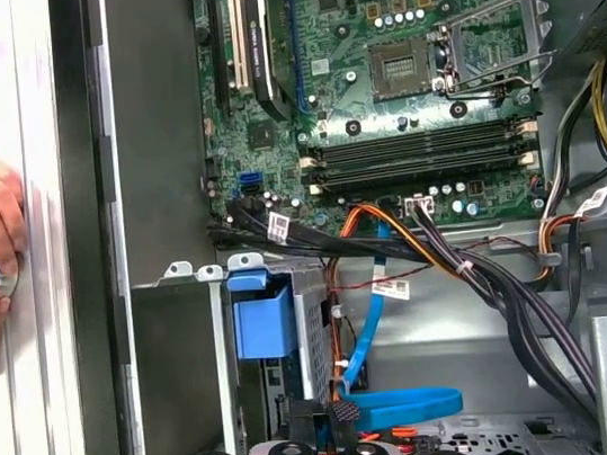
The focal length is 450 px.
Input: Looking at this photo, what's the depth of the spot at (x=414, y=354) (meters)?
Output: 0.338 meters
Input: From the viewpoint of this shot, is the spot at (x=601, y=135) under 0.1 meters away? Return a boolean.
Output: false
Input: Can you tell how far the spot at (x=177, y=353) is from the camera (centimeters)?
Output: 28.2 centimeters
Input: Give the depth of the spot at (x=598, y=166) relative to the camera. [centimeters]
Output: 30.8 centimeters
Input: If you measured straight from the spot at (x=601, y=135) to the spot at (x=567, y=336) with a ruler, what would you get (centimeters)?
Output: 13.4 centimeters
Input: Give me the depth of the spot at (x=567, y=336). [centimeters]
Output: 22.3 centimeters
